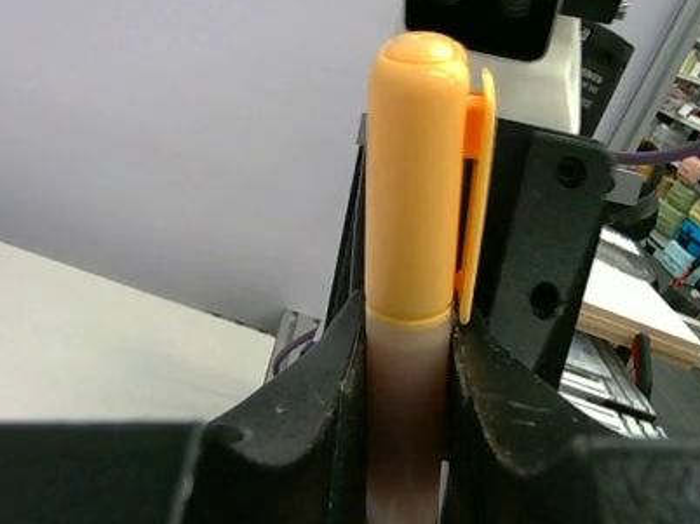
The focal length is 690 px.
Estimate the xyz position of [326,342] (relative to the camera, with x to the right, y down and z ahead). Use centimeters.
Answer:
(-0.4, 1.3, 11.4)

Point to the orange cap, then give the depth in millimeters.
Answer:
(420, 185), 92 millimeters

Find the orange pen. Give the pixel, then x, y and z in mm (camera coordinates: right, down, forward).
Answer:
[408,498], at (10, 41, 122)

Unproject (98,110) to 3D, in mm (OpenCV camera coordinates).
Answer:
(-285, -173, 795)

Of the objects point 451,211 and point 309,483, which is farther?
point 451,211

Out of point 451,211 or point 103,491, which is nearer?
point 103,491

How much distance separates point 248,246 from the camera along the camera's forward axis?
0.860 metres

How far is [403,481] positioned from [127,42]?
74.5 cm

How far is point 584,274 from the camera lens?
16.6cm

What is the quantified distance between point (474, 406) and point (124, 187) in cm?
80.4

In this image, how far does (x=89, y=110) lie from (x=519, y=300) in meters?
0.739

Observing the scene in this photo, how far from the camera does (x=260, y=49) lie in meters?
0.762

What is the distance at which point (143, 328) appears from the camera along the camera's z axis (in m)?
0.748

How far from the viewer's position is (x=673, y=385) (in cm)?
346.6

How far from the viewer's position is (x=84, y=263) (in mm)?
874

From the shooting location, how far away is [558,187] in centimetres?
16.4

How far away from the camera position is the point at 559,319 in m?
0.162

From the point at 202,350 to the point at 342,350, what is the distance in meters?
0.666

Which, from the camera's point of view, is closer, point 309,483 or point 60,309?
point 309,483
